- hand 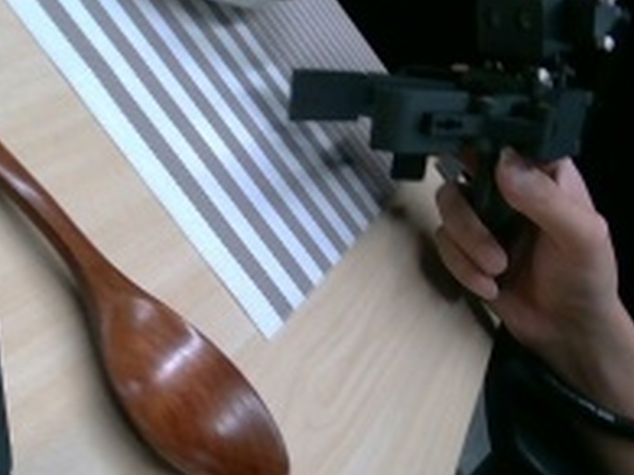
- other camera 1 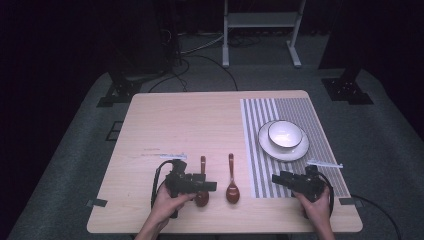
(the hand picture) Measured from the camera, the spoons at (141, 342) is 18.5 cm away.
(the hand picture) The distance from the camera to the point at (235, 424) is 19.1 cm.
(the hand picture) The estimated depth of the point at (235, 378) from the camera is 19.8 cm.
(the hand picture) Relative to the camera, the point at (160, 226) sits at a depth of 23.7 cm.
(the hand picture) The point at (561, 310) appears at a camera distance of 38.2 cm.
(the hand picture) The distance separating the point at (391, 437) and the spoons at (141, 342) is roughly 12.8 cm.
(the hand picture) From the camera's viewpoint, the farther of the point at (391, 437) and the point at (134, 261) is the point at (391, 437).
